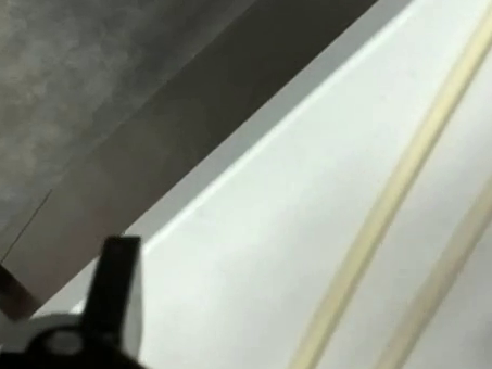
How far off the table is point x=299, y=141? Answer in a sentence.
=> It's 0.0 centimetres up.
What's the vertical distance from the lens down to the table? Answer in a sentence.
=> It's 21.3 centimetres up.
